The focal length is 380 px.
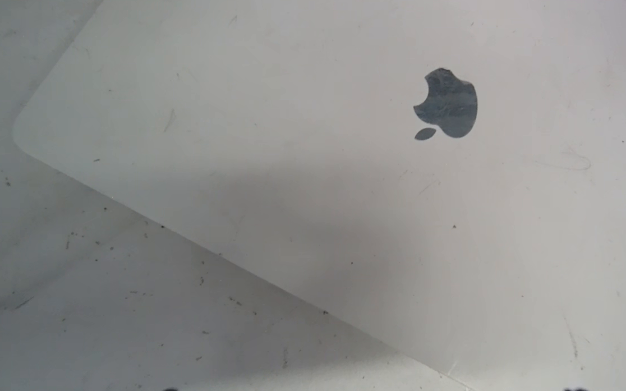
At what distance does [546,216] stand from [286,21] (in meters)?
0.152

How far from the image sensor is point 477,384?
0.529 feet

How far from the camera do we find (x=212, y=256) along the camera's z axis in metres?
0.173

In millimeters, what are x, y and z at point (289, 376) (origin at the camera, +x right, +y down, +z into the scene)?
(-9, 73, 167)

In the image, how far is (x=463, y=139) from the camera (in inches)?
6.71

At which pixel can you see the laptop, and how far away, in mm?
(374, 187), 167 mm

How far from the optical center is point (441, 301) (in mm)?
161

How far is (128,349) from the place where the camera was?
6.64 inches

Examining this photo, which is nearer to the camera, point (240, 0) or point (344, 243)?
point (344, 243)

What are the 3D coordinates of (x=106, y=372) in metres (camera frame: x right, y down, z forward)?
(-0.080, 0.066, 0.168)

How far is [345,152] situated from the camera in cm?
16.9

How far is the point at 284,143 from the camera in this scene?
17.0cm

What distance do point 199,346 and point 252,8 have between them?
144 mm

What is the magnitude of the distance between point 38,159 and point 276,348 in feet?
0.402

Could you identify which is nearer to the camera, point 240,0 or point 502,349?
point 502,349

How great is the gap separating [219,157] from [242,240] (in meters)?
0.035

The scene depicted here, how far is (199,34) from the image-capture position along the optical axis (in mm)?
185

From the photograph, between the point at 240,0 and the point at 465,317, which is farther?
the point at 240,0
